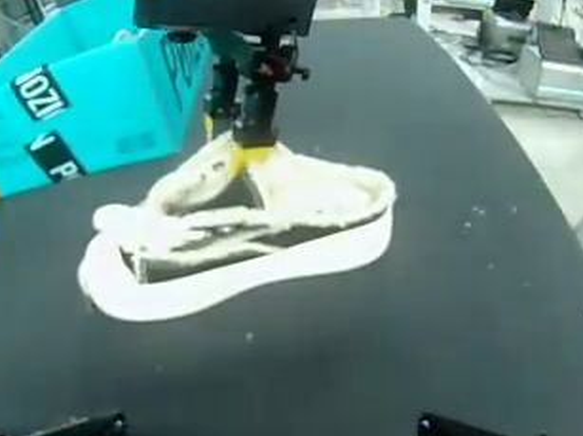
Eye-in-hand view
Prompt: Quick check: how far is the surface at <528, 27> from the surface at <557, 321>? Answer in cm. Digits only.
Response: 237.0

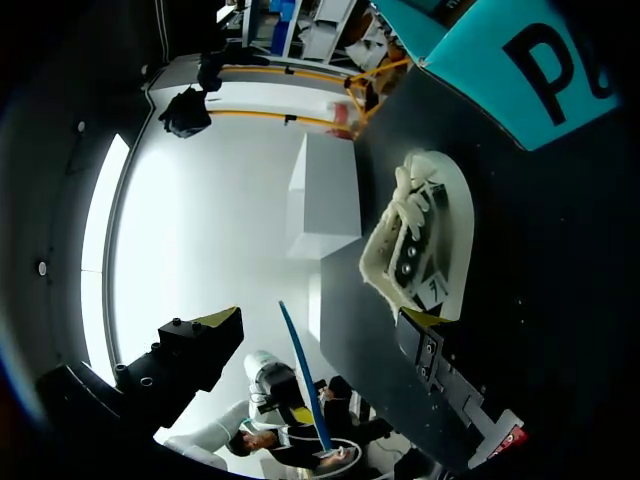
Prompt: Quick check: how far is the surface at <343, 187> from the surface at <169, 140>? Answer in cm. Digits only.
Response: 209.8

